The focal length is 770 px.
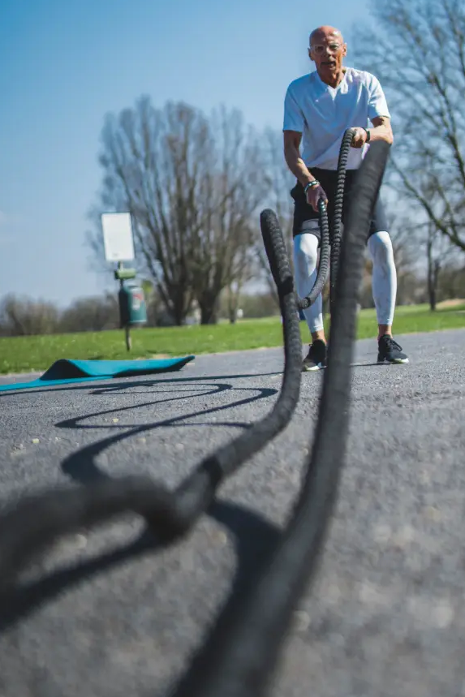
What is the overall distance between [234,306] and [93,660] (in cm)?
5119

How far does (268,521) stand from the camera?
5.42 feet

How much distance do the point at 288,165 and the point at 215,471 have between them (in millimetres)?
3723

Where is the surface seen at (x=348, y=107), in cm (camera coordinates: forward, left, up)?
(502, -77, 159)

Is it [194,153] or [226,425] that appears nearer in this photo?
[226,425]

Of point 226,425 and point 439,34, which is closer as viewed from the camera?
point 226,425

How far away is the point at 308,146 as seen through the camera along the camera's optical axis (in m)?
5.21

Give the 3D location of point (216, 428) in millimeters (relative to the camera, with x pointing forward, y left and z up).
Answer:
(2710, 54, -277)

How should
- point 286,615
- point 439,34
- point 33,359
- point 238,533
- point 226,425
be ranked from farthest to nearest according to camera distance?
1. point 439,34
2. point 33,359
3. point 226,425
4. point 238,533
5. point 286,615

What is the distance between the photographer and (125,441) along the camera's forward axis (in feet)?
8.56

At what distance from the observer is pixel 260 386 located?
452cm

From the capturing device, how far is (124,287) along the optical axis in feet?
49.9

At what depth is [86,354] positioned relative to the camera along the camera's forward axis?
46.0 feet

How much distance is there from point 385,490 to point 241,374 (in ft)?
13.9

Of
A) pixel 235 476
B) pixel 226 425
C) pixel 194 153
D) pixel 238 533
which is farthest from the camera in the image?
pixel 194 153

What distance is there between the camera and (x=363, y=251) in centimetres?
210

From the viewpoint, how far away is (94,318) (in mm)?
59251

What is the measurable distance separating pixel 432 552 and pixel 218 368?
593 cm

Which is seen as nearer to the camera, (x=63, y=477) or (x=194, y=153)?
(x=63, y=477)

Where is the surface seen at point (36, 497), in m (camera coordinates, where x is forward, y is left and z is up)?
(1.07, 0.26, -0.20)

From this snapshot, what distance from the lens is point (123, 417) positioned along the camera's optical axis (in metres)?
3.42

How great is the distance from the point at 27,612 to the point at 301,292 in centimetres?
405

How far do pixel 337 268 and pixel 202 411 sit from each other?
139cm
